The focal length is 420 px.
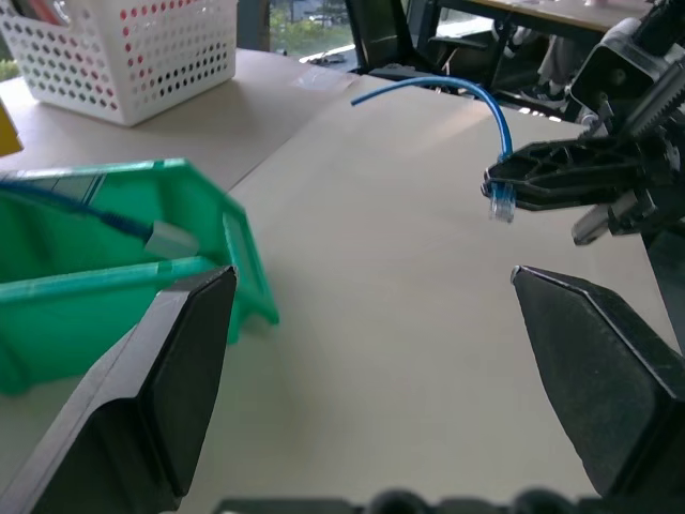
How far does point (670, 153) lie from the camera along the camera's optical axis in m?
0.21

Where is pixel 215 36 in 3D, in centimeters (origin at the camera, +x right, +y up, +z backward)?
(-16.3, 28.6, -53.9)

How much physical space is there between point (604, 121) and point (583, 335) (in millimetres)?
204

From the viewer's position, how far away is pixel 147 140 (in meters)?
0.45

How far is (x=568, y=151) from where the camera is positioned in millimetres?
214

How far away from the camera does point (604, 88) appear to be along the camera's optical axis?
0.24 m

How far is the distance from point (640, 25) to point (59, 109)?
1.840 feet

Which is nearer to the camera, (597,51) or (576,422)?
(576,422)

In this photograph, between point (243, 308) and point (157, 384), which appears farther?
point (243, 308)

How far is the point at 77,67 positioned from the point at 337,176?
30.6 centimetres

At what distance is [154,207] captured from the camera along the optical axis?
0.27 m

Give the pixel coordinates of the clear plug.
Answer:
(501, 203)

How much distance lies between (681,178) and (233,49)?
0.56 meters

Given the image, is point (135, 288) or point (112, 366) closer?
point (112, 366)

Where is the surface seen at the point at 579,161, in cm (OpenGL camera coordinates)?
(12.1, 5.0, -21.4)

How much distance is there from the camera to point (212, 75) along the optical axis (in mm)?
564

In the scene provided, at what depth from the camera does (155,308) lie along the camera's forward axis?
0.245 ft

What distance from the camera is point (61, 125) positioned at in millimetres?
460
